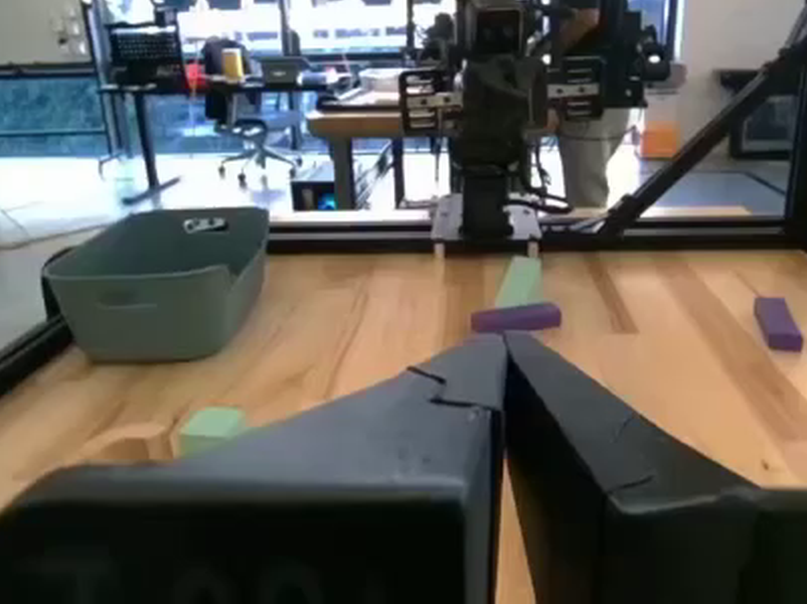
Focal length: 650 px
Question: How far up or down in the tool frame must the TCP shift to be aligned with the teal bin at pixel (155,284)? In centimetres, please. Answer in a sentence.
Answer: You'd move 13.6 centimetres down.

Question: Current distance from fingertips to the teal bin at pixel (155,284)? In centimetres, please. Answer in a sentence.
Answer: Distance is 43.8 centimetres.

